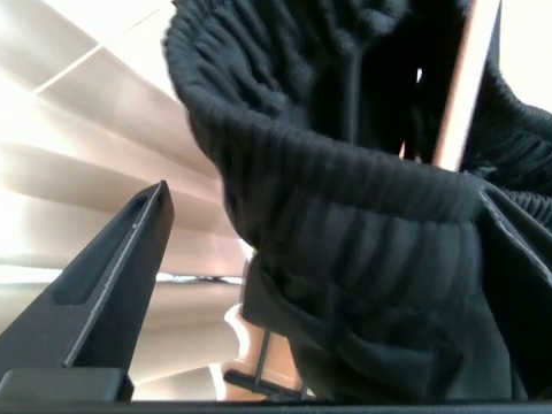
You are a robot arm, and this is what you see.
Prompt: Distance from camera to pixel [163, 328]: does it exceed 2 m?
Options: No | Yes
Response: No

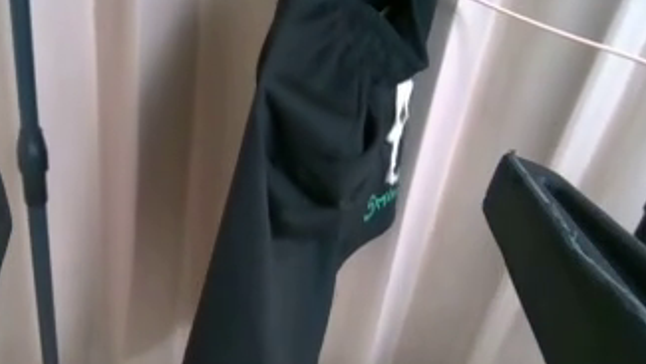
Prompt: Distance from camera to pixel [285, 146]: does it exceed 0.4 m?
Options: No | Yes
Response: Yes

